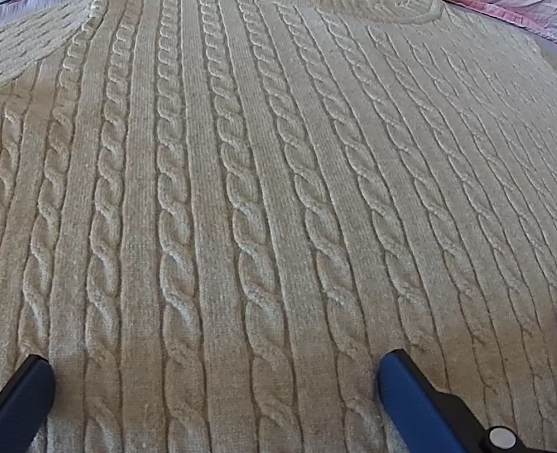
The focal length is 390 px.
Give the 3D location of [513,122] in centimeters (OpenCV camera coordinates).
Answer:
(16.9, -7.6, 23.4)

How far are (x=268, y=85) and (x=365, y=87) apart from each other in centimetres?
5.9

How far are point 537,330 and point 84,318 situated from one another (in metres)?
0.182

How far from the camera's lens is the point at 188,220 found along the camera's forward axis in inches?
5.82

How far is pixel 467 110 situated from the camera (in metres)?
0.229

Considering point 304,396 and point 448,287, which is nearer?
point 304,396

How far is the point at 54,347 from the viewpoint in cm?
11.0

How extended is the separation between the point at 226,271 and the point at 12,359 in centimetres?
8.3

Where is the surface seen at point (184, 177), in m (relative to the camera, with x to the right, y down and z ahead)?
(-0.039, -0.021, 0.161)

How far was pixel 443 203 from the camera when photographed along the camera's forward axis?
0.173 meters

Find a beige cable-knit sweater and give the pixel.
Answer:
[220,219]

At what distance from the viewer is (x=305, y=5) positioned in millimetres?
292

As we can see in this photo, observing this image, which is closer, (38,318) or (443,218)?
(38,318)

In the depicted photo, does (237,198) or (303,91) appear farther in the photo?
(303,91)

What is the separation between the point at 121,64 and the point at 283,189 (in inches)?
5.49

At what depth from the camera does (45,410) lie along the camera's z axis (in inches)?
3.64

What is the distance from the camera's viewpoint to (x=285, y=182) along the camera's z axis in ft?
0.546

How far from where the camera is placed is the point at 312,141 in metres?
0.186
